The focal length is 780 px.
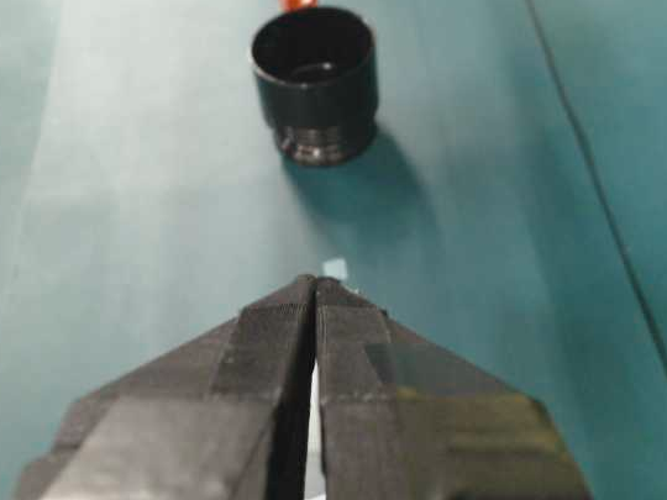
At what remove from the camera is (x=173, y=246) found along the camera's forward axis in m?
0.448

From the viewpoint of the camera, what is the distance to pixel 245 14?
1.906 feet

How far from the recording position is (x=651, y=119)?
472 millimetres

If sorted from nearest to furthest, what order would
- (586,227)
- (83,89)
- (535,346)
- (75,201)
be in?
1. (535,346)
2. (586,227)
3. (75,201)
4. (83,89)

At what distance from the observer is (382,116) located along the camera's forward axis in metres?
0.497

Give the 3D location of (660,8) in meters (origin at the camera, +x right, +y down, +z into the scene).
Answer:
(0.226, -0.168, 0.537)

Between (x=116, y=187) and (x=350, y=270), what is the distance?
6.44 inches

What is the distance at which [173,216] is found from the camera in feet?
1.518

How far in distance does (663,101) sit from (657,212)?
3.67 inches

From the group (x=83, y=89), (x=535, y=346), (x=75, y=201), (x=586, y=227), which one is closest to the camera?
(x=535, y=346)

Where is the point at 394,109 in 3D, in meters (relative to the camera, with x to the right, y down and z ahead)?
(0.039, -0.090, 0.500)

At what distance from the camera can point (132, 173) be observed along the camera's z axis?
49.0 cm

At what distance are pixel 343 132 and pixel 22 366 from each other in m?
0.219

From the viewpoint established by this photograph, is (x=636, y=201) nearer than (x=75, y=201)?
Yes

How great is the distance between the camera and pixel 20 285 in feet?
1.453

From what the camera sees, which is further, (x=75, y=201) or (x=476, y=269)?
(x=75, y=201)

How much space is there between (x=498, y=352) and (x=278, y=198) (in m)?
0.163

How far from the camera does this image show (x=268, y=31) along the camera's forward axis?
1.518 feet

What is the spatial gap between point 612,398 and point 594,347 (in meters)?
0.029

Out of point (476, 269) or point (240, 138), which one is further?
point (240, 138)

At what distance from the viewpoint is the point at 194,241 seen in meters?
0.449

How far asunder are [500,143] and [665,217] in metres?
0.106

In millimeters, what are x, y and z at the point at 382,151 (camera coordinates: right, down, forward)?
(30, -60, 478)
